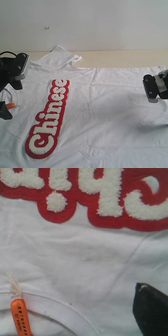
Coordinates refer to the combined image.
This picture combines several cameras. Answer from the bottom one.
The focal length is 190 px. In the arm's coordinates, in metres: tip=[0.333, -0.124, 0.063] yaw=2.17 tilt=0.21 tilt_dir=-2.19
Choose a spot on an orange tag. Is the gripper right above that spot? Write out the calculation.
Orange tag: pixel (21, 318)
Where the gripper would land: (64, 264)
Error right in the image ≈ -0.042 m
Error up in the image ≈ -0.053 m
Image right, in the arm's axes = (cos(yaw), sin(yaw)) = (cos(2.17), sin(2.17)) = (-0.564, 0.826)
Image up, in the arm's axes = (-sin(yaw), cos(yaw)) = (-0.826, -0.564)
Move = error right × image right + error up × image up = -0.042 × (-0.564, 0.826) + (-0.053) × (-0.826, -0.564) = (0.067, -0.005) m
New position = tip + move = (0.333, -0.124) + (0.067, -0.005) = (0.400, -0.129) m
Length of the move = √(0.067² + (-0.005)²) = 0.067 m
Lined up (within 0.02 m)? 0.067 ≥ 0.02, so no
